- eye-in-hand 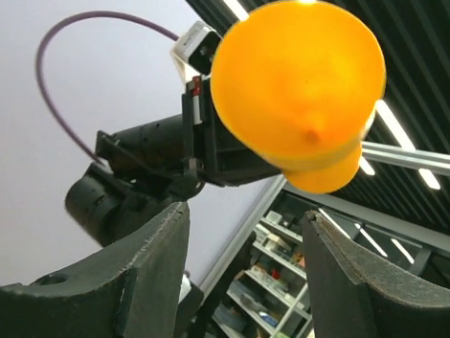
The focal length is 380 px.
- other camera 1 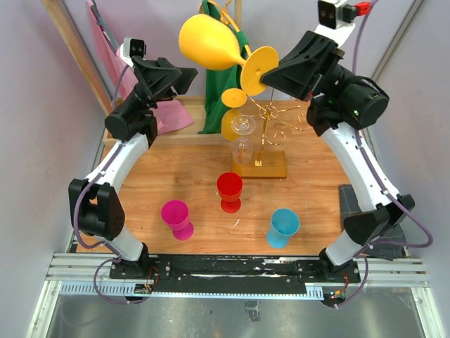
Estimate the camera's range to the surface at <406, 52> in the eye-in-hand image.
222.1cm

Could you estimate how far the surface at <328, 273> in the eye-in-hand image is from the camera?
9.4cm

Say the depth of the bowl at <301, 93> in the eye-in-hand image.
15.6cm

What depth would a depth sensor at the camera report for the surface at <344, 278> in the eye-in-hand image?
8.1cm

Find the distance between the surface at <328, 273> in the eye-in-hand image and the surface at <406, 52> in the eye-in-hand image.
250.2cm

